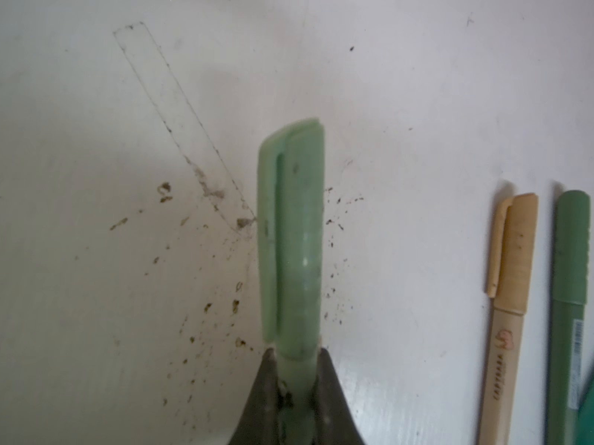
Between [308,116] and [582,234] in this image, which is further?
[582,234]

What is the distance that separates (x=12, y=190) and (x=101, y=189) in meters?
0.03

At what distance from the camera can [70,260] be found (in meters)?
0.09

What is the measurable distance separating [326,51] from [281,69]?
0.077 ft

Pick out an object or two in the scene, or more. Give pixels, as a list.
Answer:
- sage-green pen (294, 361)

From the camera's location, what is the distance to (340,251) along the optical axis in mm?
110

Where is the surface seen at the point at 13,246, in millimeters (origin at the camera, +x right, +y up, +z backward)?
(-93, -7, -81)

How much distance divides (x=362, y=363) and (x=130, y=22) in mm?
160

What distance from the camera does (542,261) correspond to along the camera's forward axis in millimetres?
141

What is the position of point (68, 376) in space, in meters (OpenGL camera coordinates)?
(-0.077, -0.049, -0.084)

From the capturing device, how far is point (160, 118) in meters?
0.10

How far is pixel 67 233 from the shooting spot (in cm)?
8.5

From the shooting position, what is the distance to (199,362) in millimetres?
94

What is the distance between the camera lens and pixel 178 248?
0.09 meters

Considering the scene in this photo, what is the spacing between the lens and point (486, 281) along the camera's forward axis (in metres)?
0.13

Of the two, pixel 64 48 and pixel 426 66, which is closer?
pixel 64 48

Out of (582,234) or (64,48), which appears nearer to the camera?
(64,48)

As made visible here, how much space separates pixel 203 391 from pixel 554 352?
0.586ft
